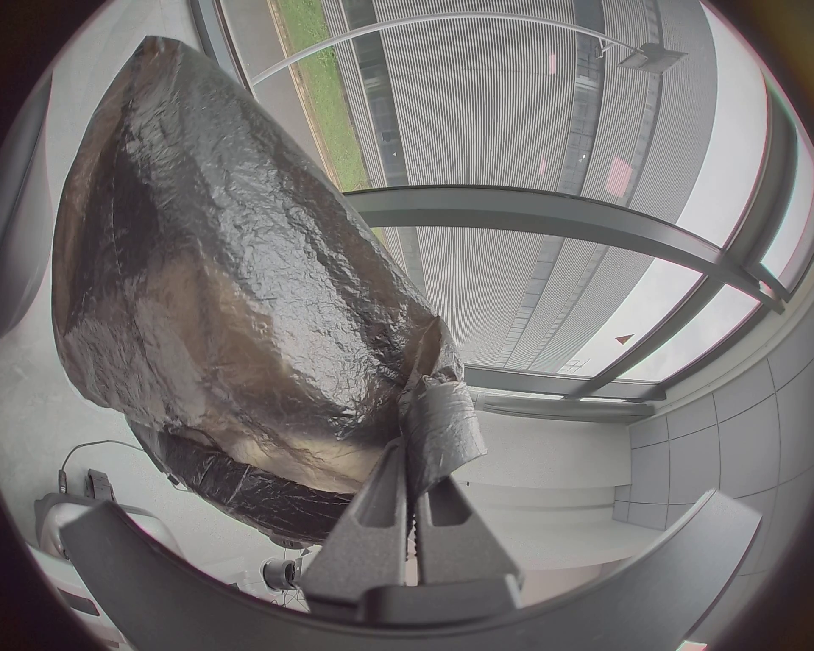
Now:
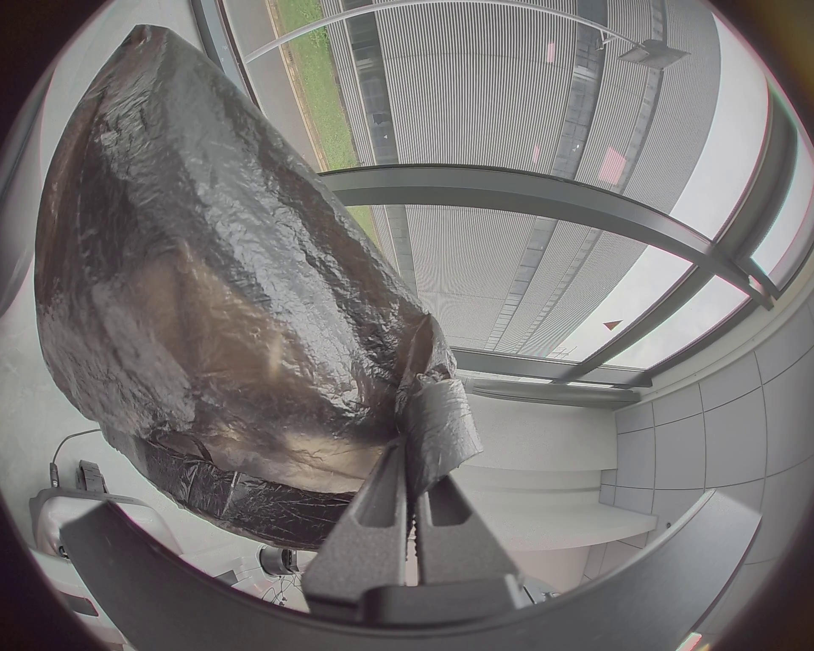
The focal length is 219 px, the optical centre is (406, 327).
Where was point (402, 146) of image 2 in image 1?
[411, 165]
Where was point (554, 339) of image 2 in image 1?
[565, 353]
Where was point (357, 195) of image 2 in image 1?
[369, 216]
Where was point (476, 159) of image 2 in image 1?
[483, 176]
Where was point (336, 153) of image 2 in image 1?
[347, 171]
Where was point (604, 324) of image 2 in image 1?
[616, 338]
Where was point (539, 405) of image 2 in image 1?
[551, 421]
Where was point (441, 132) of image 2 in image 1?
[448, 150]
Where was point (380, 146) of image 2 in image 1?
[389, 164]
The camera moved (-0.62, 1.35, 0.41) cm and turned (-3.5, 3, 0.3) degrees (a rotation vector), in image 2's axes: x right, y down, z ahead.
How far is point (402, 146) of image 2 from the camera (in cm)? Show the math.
Match in image 1: (411, 165)
Lens distortion: too large to triangulate
Depth by eye ≈ 60.0 cm
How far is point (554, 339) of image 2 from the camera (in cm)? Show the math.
Match in image 1: (565, 353)
Lens distortion: too large to triangulate
Depth by eye ≈ 141.2 cm
